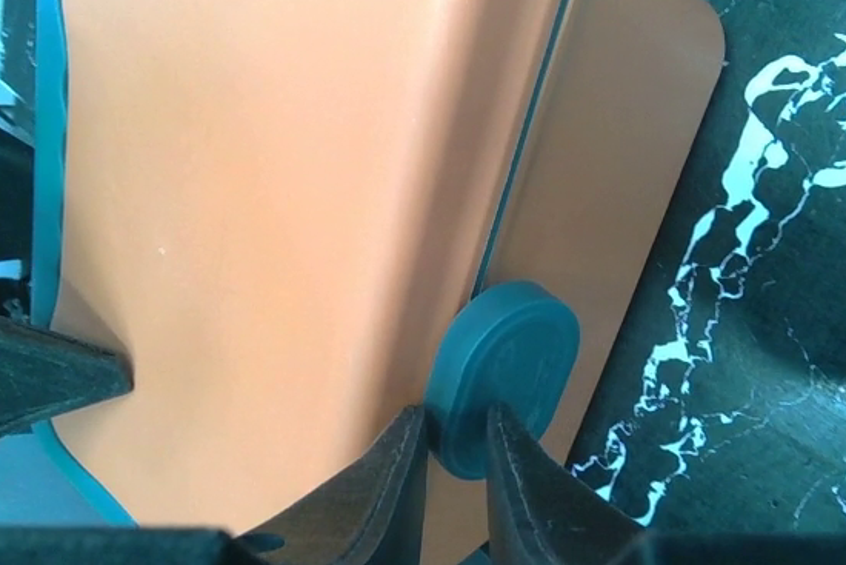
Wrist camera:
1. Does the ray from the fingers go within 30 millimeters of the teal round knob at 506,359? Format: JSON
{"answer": true}
